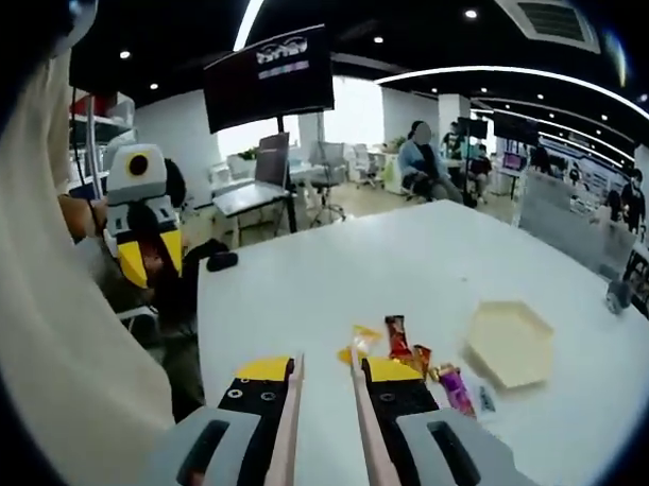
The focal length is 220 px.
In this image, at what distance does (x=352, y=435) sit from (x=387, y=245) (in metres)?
0.528

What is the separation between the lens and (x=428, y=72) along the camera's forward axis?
329.0cm

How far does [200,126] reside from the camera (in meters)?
3.375

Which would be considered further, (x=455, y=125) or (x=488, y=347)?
(x=455, y=125)

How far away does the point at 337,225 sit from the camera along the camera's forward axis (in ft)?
2.661

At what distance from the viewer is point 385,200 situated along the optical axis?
3623mm

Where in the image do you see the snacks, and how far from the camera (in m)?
[409, 358], 0.301 m

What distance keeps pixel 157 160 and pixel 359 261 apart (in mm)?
504

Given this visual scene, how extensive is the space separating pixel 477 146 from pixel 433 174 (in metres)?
1.922

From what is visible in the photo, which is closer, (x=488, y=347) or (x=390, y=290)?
(x=488, y=347)

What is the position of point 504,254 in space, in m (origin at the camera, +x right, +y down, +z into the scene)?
(0.582, 0.028, 0.559)

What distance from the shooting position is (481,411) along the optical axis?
0.616ft

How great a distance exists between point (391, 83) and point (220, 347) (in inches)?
244.06

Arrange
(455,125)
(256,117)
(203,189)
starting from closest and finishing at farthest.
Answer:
(256,117) → (455,125) → (203,189)

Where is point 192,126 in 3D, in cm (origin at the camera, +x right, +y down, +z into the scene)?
(-248.6, -223.1, 330.8)

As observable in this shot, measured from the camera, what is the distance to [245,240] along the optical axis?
96.85 inches

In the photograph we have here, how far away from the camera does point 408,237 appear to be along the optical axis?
0.699 meters

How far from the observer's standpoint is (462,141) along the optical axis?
10.378 ft
